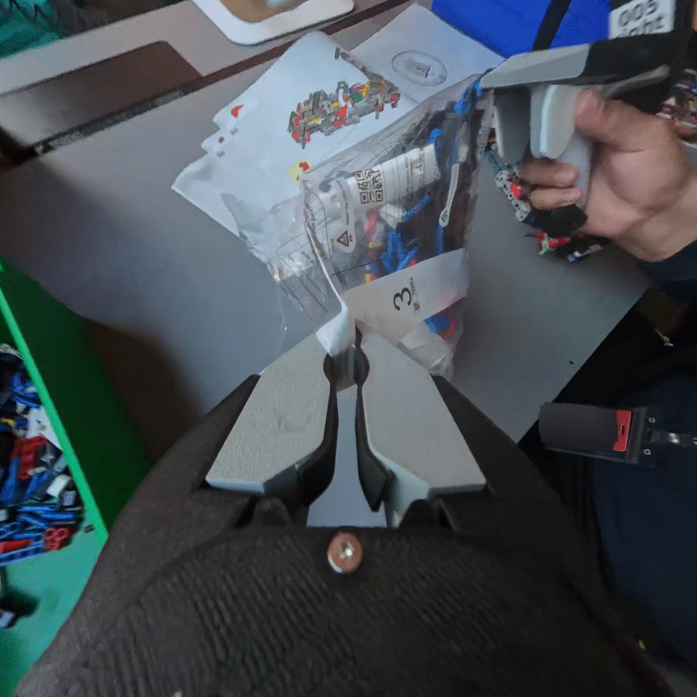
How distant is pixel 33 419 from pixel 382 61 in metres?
0.608

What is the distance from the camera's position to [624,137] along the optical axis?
21.0 cm

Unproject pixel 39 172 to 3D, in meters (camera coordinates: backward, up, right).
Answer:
(-0.326, 0.196, -0.345)

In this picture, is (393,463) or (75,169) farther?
(75,169)

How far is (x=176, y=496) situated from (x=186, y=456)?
10 millimetres

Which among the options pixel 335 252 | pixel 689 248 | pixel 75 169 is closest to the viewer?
pixel 335 252

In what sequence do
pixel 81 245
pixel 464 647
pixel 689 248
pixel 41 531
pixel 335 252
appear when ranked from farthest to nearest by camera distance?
pixel 81 245, pixel 689 248, pixel 41 531, pixel 335 252, pixel 464 647

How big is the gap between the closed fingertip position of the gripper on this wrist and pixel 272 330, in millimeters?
162

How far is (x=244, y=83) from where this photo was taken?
40.3 cm

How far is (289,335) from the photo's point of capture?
0.290m

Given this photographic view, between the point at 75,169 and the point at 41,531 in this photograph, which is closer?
the point at 41,531

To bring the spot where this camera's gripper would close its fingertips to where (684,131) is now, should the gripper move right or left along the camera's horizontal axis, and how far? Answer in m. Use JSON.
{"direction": "right", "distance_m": 0.526}

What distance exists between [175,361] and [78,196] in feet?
0.748

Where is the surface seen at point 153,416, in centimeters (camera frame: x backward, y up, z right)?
(-25.8, -6.0, -17.2)

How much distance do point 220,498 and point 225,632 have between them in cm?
2.4

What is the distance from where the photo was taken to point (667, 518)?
299mm

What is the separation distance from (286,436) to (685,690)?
0.604 metres

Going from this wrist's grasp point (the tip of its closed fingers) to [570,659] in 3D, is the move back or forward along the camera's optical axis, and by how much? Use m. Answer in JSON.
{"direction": "back", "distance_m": 0.113}

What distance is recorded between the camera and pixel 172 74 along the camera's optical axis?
0.396 meters

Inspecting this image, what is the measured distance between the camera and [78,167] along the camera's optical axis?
0.334 meters

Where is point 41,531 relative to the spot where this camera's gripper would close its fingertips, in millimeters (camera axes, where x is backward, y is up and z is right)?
(-65, -151, -228)

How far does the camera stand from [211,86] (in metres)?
0.395

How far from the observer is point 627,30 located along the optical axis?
0.741ft

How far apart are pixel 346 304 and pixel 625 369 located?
0.488m

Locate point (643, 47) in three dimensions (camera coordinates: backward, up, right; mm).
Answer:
(-181, 186, 183)

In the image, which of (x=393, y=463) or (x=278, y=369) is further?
(x=278, y=369)

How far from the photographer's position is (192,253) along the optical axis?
31.3 cm
